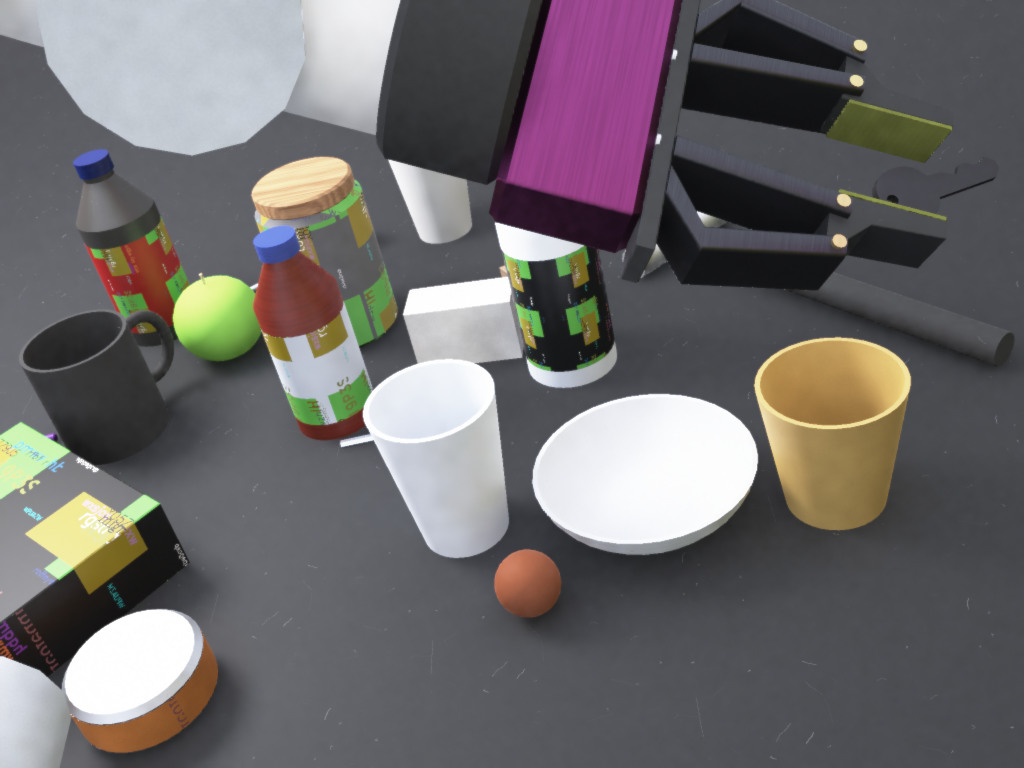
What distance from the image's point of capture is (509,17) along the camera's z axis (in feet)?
1.100

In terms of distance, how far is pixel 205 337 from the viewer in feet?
3.110

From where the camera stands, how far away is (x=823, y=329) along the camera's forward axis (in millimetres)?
857

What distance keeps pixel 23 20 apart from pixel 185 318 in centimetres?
63.2

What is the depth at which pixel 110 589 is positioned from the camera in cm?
74.0

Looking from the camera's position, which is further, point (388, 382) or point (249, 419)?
point (249, 419)

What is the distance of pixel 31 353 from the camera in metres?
0.891

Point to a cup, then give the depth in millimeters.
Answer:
[834, 457], 645 millimeters

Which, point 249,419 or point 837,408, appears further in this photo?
point 249,419

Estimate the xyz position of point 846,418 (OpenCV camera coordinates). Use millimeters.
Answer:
(210, 22, 715)

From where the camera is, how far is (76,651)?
2.403 ft

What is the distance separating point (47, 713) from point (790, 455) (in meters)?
0.413

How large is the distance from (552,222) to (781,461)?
14.50 inches

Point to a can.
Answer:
(140,681)

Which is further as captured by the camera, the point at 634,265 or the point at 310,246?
the point at 310,246

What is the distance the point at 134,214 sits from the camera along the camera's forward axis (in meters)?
0.972

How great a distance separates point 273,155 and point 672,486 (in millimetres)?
788

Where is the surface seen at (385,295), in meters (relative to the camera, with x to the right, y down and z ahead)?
(-0.106, -0.074, 0.959)

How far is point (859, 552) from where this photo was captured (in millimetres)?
673
